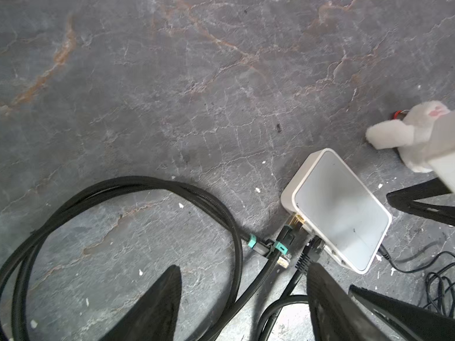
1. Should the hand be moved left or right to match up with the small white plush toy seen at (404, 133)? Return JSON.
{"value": "right"}
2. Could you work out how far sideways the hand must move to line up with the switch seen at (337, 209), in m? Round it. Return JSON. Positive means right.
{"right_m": 0.09}
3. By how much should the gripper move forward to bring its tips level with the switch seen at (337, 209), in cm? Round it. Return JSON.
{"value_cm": 9}
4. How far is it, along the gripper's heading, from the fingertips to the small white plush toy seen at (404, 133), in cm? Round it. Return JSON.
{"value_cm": 14}
